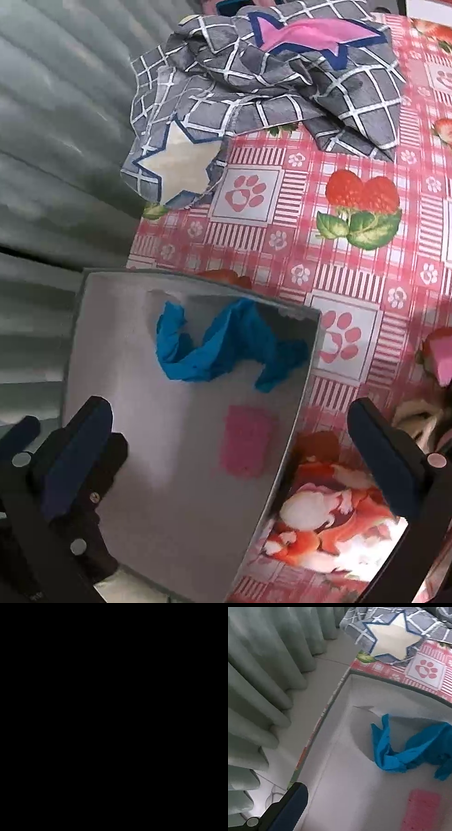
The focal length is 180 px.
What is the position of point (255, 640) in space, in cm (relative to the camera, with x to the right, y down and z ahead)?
(-30.9, -27.3, 52.5)

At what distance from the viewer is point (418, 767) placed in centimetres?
23.1

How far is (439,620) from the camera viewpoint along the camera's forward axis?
0.274 meters

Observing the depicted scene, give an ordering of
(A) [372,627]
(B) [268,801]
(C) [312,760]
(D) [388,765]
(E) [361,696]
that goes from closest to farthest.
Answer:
(C) [312,760]
(D) [388,765]
(E) [361,696]
(A) [372,627]
(B) [268,801]

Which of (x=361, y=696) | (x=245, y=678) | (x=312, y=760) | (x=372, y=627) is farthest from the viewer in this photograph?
(x=245, y=678)

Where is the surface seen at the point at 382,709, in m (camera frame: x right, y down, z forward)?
(0.062, -0.013, 0.251)

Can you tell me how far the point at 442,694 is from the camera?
27.0 cm

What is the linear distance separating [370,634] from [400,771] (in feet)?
0.811

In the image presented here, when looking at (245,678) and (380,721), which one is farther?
(245,678)

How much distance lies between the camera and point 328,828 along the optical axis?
22.2 cm

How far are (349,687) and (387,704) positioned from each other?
0.057 metres

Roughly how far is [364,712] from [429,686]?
0.125m

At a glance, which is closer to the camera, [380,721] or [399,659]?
[380,721]

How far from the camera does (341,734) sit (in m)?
0.266

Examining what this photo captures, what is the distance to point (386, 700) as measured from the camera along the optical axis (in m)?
0.222

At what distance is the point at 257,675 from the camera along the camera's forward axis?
601mm

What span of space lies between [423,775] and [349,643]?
989 millimetres

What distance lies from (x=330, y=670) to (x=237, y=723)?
0.594 metres

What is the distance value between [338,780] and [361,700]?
0.119m

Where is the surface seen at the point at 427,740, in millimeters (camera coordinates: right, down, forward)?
(110, 27, 201)

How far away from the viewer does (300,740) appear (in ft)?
2.849

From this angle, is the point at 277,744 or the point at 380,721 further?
the point at 277,744

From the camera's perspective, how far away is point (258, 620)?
479 millimetres
